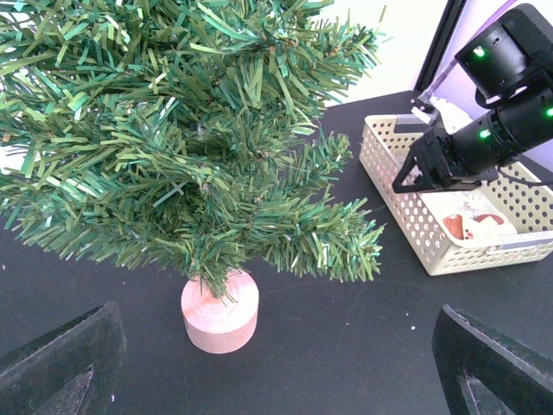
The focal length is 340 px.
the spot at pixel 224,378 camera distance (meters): 0.34
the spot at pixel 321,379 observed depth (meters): 0.35
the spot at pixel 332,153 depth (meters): 0.25
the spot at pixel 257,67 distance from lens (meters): 0.13
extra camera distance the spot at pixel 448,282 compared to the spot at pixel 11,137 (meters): 0.31
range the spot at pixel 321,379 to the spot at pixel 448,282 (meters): 0.23
